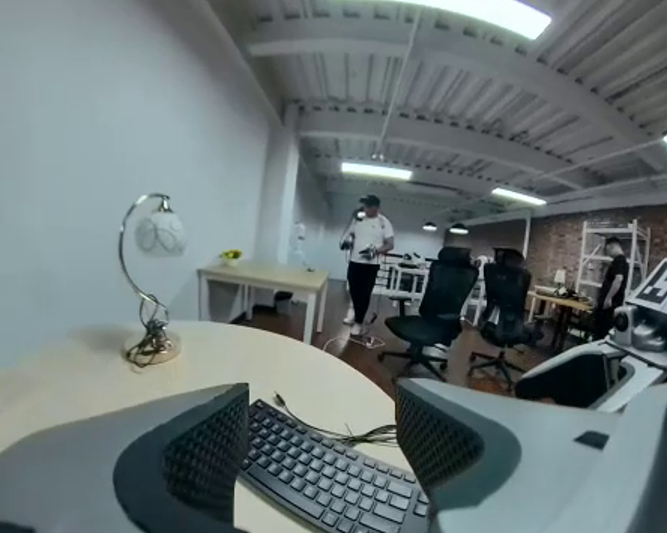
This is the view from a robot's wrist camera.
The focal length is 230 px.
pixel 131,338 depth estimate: 0.5 metres.
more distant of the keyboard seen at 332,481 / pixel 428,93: Pixel 428,93.
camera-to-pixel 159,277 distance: 1.3 metres.
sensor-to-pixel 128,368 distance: 0.4 metres.
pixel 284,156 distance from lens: 2.8 metres.
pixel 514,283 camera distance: 1.6 metres.
